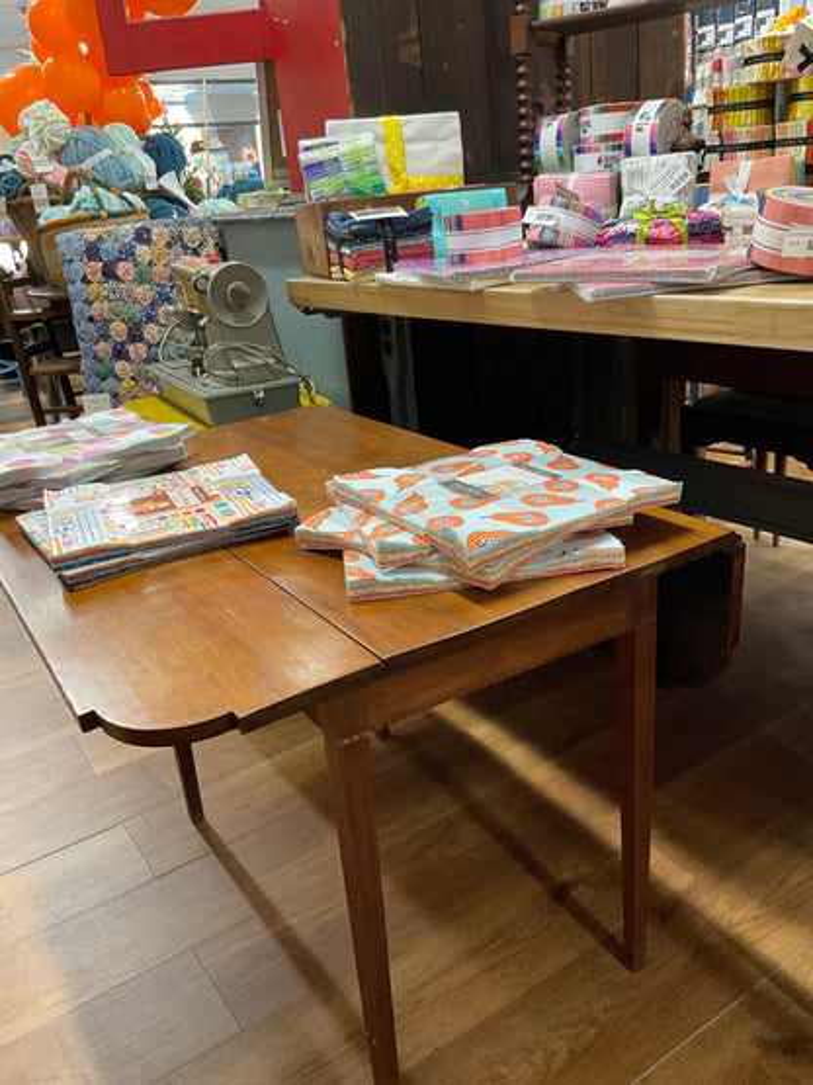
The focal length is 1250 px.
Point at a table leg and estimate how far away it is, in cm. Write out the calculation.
Pixel: (636, 769)
Endpoints: (632, 968), (643, 581)
Size in pixels = √((643 - 632)² + (968 - 581)²) = 387 px
True size ≈ 57.4 cm
Distance = focal length × true size / size in pixels = 1250 × 57.4 / 387 = 185.4 cm
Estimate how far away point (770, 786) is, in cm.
234.9
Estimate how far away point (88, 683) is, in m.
1.55
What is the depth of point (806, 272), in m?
1.85
